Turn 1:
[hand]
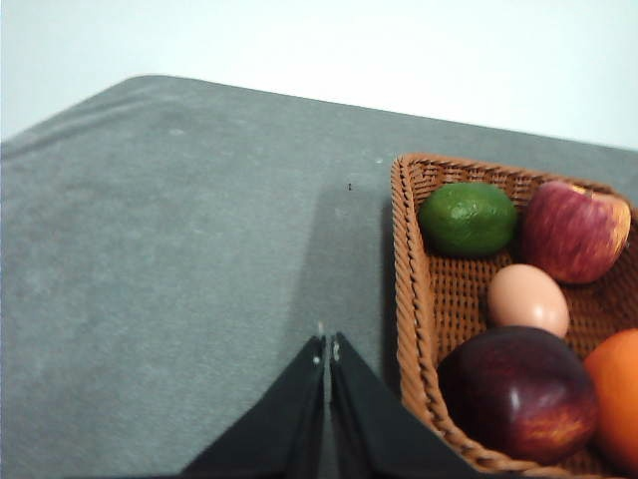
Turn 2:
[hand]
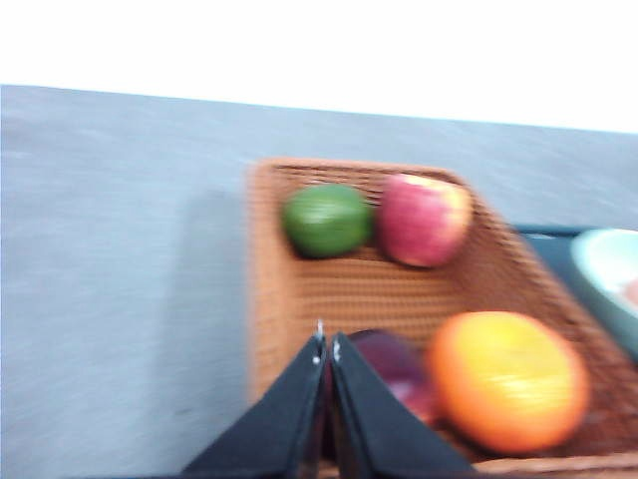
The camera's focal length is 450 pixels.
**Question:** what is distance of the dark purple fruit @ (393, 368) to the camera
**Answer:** Approx. 21.1 centimetres.

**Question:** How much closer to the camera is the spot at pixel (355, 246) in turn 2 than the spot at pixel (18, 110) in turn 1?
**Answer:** 38.4 centimetres.

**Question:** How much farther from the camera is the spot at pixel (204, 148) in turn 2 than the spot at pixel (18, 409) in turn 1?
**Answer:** 33.1 centimetres.

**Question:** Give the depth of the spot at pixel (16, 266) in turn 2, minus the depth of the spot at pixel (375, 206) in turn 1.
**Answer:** -10.4 centimetres.

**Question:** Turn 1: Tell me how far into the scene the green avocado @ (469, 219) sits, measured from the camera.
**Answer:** Approx. 33.1 centimetres.

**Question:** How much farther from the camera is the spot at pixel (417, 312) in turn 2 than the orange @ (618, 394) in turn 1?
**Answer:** 12.8 centimetres.

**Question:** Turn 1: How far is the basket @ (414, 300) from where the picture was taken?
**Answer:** Approx. 22.6 centimetres.

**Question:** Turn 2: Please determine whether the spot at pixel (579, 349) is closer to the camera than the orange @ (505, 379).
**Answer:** Nope.

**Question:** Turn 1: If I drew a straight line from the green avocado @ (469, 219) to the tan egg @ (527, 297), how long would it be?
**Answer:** Approx. 7.9 centimetres.

